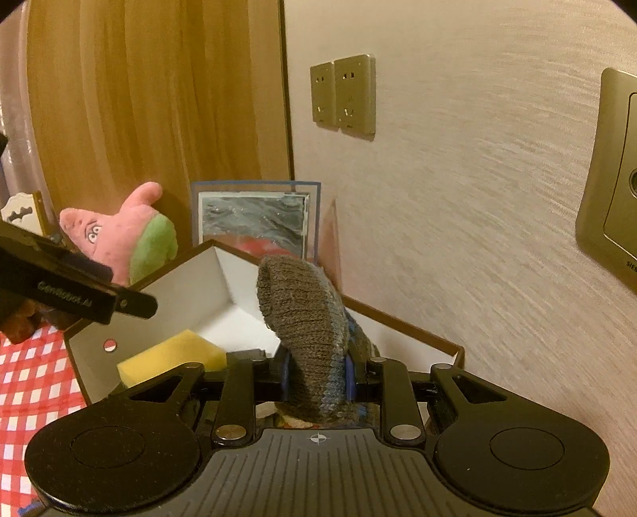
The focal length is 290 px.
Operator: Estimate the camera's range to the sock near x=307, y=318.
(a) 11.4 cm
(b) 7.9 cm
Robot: a
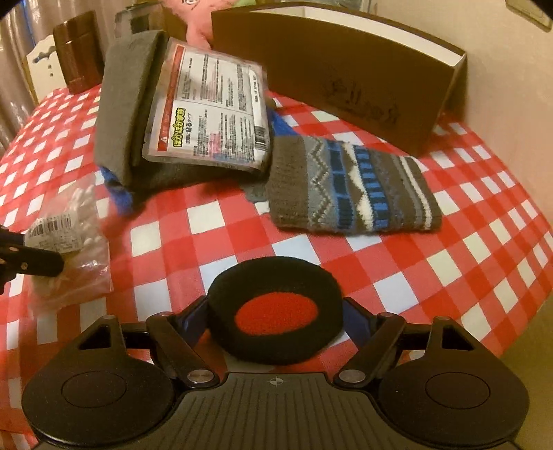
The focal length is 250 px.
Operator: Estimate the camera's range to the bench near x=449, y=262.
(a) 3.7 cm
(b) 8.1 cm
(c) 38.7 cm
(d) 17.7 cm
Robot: d
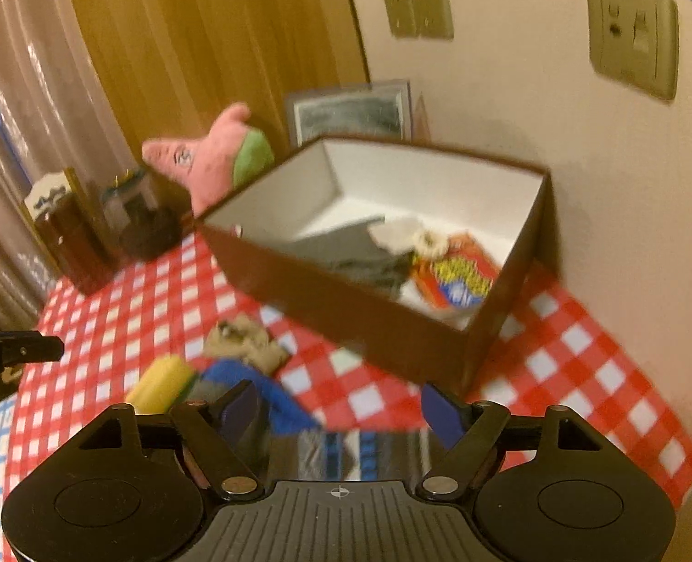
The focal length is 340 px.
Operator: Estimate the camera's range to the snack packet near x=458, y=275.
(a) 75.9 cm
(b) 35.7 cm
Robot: b
